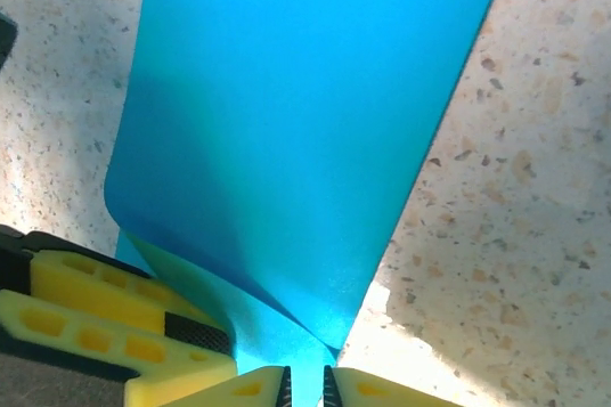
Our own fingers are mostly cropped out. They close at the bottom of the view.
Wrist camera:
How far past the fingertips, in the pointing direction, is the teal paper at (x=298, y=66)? 4.1 cm
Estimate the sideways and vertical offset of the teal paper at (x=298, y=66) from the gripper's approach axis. left by 0.2 cm, up by 5.9 cm
